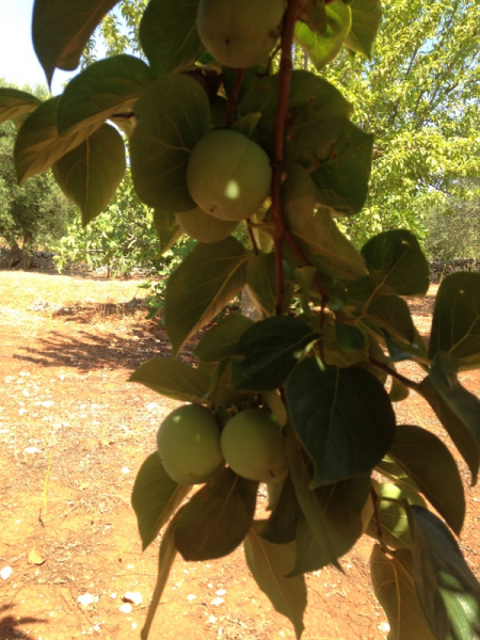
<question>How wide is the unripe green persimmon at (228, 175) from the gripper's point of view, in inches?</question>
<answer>2.1in wide.</answer>
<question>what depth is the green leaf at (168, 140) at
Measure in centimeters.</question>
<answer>Looks like 49.0cm.</answer>
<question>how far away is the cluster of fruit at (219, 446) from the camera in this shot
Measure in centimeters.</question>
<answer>Roughly 54.3cm.</answer>
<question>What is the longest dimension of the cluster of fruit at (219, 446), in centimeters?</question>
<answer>Around 8.5cm, longest side.</answer>
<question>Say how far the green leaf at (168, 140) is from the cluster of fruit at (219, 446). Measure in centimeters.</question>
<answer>Around 20.6cm.</answer>
